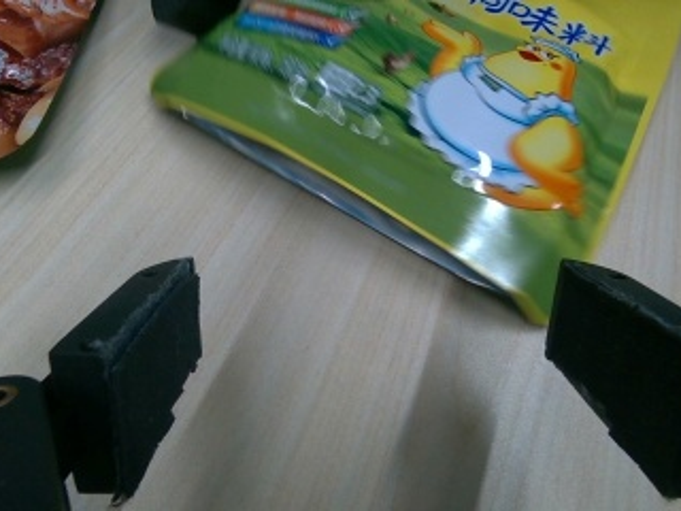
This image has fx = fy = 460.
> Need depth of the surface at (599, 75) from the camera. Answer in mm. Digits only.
165
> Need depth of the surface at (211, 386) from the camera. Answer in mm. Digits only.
110
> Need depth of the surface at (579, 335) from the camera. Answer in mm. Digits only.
85
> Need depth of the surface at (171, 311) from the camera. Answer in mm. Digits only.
77
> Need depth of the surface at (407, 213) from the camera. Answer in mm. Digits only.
125
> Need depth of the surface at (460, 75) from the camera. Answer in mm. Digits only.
143
